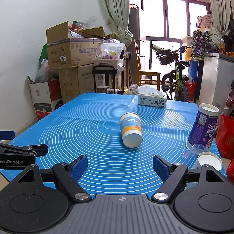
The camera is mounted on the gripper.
> Is it the case that the cup at [131, 129] is closer to the camera than pixel [18, 113]?
yep
> Let me know whether pixel [217, 100] is farther from the camera than 180 centimetres.
nope
> At what distance from the camera does pixel [106, 80] appear (cm)?
~135.1 centimetres
> Depth-wise, how much farther is pixel [69, 19] than the blue-matted table at [86, 126] (cm)?
~94.7 centimetres
